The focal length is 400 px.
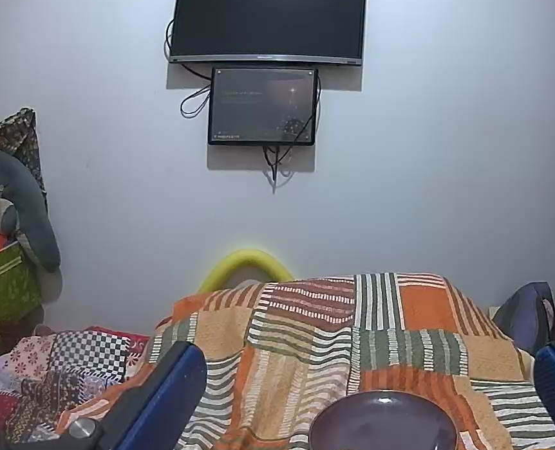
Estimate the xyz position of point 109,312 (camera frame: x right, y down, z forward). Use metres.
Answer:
(-0.745, 0.363, 1.587)

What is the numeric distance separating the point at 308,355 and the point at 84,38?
150.0 cm

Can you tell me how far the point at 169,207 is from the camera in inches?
59.26

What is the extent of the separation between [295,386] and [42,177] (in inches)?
56.61

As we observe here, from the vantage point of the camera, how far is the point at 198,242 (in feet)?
5.025

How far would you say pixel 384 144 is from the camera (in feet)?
4.785

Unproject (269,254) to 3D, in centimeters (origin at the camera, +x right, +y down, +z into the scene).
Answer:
(-3.2, 11.4, 153.4)

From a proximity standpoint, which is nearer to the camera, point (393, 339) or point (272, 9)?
point (393, 339)

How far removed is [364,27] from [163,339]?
1288 millimetres

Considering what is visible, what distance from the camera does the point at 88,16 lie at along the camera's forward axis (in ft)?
4.445

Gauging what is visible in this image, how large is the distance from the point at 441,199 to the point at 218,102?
94.6 centimetres

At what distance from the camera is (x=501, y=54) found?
137.4 cm

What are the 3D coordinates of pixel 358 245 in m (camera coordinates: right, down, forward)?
(0.320, 0.080, 1.536)

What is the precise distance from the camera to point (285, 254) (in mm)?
1542

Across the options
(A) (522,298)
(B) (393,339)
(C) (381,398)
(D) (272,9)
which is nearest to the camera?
(C) (381,398)

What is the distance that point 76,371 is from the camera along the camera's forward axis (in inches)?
33.49

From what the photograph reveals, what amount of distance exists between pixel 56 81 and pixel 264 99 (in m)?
0.917

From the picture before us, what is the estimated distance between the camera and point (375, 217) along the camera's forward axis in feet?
4.964

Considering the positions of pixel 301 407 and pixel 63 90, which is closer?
pixel 301 407

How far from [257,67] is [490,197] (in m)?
1.083

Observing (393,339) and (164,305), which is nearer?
(393,339)

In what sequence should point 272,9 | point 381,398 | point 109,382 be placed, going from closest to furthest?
point 381,398
point 109,382
point 272,9

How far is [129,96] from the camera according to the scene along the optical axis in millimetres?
1422
